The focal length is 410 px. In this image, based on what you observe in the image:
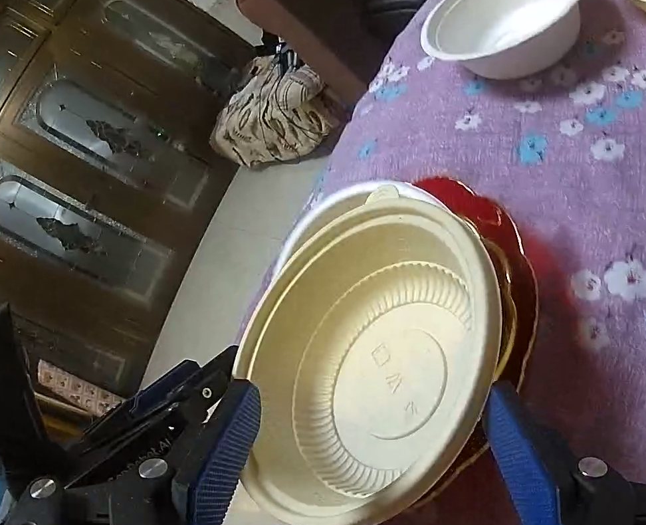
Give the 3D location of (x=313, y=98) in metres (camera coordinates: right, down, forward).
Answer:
(-0.049, -0.656, 1.546)

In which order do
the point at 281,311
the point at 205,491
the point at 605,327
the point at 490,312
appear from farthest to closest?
the point at 281,311 > the point at 605,327 > the point at 490,312 > the point at 205,491

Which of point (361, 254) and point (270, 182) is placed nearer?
point (361, 254)

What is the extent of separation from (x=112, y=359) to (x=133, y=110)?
74.20 inches

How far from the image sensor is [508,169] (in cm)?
24.7

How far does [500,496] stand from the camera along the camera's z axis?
0.520ft

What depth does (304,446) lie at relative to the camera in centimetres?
18.5

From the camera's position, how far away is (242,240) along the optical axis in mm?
2432

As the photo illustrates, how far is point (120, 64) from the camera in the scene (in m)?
2.581

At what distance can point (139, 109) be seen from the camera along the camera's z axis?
2.732 m

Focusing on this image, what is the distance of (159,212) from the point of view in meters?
2.922

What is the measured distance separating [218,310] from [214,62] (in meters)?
2.024

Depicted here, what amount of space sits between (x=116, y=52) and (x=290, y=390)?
3.273 m

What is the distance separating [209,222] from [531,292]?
3.148 meters

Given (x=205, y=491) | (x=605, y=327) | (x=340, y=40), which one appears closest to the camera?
(x=205, y=491)

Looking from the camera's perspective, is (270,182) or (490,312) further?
(270,182)

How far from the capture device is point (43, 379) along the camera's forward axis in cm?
238.6

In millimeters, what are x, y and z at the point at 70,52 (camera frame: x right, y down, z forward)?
(-1923, -1559, 2341)

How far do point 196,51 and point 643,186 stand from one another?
338.6cm

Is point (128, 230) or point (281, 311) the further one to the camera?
point (128, 230)

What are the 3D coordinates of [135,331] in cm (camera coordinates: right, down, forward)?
(-146.4, 51.3, 291.1)

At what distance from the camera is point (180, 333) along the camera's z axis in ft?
8.568

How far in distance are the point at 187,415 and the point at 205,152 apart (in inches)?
124.81
